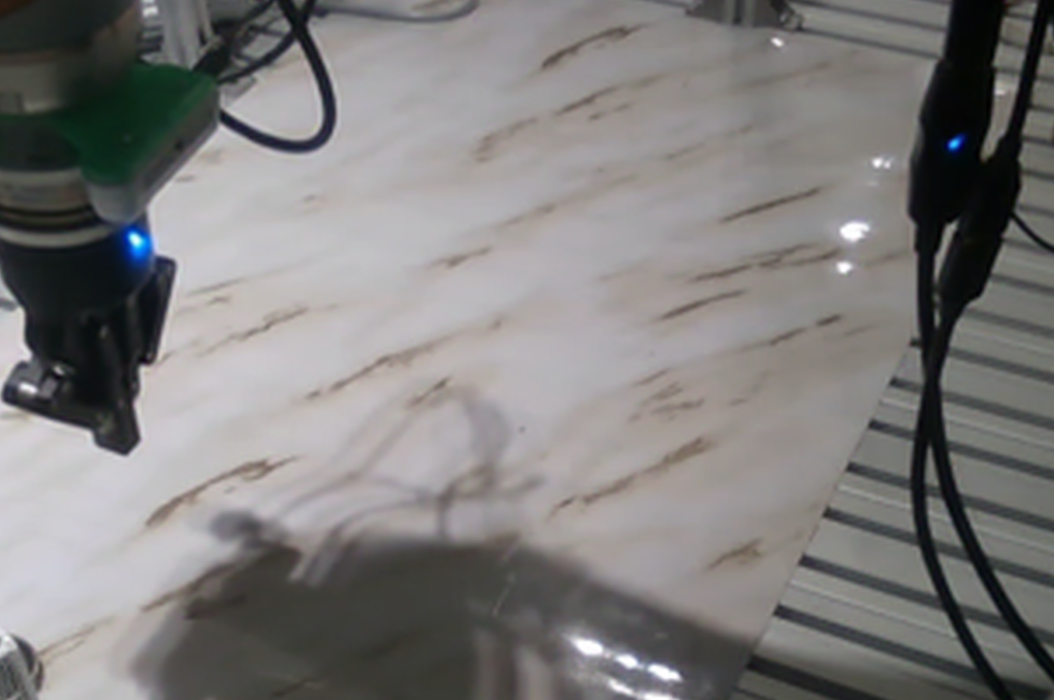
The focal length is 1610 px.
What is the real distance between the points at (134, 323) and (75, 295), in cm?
7.3
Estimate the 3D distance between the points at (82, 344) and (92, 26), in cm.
19.4
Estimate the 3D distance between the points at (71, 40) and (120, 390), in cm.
25.3
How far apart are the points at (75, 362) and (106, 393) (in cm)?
4.1
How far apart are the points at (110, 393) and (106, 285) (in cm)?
9.4
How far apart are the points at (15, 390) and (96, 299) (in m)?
0.066
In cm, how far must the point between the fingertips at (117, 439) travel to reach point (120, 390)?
3.9
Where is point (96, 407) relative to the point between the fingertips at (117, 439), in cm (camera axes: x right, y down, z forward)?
0.1, -1.2, -4.9
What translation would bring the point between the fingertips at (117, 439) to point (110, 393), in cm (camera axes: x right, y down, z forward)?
0.8, -2.0, -5.1
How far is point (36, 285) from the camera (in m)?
0.764
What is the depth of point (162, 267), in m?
0.857
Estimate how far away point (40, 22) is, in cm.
63.6
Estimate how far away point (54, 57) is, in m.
0.652
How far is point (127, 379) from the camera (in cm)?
86.4
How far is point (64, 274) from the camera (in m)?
0.756
